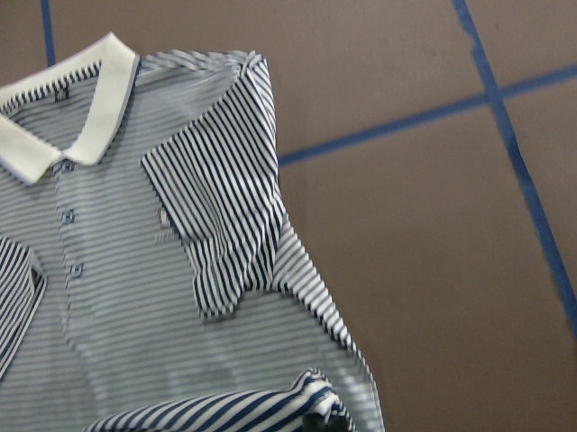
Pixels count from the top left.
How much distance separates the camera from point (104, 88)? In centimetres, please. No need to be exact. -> 40
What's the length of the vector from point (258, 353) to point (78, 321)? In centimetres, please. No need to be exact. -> 17
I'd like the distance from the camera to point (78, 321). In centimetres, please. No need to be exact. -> 37
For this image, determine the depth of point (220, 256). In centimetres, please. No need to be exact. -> 35
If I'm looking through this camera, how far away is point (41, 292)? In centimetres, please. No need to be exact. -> 38
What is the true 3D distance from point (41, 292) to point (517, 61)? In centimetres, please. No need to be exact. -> 46
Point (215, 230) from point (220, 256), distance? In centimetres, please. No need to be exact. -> 2
